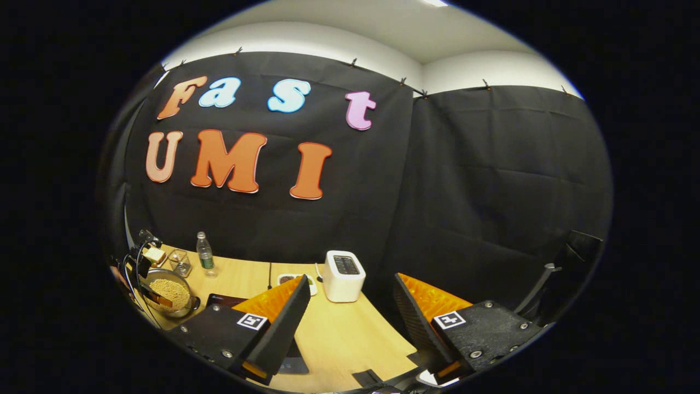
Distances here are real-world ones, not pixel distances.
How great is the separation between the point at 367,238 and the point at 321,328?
67.0 cm

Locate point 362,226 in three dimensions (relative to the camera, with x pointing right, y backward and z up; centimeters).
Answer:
(6.7, -98.3, -16.2)

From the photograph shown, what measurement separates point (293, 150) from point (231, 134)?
1.024 feet

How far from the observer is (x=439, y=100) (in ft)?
2.71

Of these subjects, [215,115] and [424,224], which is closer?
[215,115]

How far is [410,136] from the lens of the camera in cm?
102.8

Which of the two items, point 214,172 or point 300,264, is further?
point 300,264

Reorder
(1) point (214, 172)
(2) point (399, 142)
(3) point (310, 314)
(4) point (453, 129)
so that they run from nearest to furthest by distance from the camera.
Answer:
(3) point (310, 314) < (1) point (214, 172) < (4) point (453, 129) < (2) point (399, 142)

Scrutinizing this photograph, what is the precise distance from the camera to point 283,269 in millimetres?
715

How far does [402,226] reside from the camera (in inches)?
40.00

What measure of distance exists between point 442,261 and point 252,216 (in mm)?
958

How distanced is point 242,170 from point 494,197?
1.11 meters

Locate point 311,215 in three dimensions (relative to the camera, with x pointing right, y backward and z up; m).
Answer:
(-0.197, -0.848, -0.079)

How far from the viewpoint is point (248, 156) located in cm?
64.5

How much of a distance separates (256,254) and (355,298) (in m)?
0.55

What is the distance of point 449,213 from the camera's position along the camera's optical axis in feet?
2.54

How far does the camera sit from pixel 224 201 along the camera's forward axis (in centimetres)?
64.2

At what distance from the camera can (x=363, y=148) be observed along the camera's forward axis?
878 mm

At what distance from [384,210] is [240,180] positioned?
79.6 cm

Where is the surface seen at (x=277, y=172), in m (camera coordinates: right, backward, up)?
(-0.329, -0.724, 0.148)

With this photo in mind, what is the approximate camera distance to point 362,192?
934mm

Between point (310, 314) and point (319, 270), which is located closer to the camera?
point (310, 314)

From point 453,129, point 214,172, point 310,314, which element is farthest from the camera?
point 453,129
